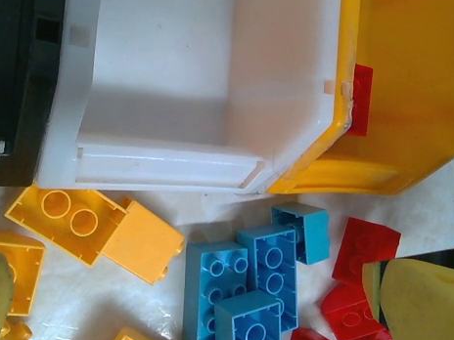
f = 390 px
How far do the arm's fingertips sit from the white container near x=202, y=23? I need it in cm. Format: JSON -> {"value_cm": 17.1}
